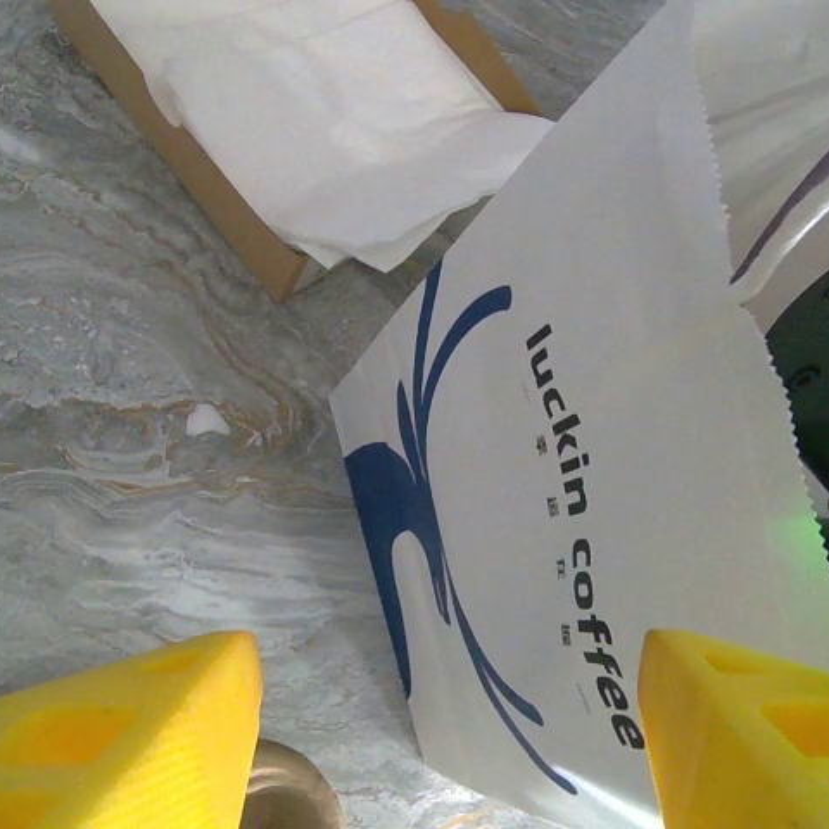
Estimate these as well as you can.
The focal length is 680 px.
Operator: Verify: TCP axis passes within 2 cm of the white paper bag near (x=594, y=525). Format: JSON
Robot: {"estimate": false}
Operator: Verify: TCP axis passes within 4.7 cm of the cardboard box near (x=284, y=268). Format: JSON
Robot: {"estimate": false}
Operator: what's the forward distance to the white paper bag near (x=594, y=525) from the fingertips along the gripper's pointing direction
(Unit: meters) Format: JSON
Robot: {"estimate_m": 0.078}
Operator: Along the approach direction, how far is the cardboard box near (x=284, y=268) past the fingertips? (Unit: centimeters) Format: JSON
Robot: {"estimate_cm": 29.1}
